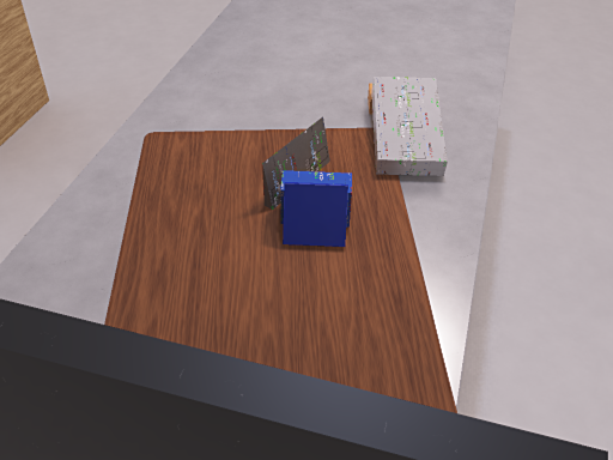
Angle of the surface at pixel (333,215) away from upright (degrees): 31°
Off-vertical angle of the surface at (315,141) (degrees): 12°
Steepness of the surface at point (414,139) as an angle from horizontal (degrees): 10°
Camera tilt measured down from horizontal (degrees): 43°
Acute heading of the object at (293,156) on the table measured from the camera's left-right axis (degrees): 54°
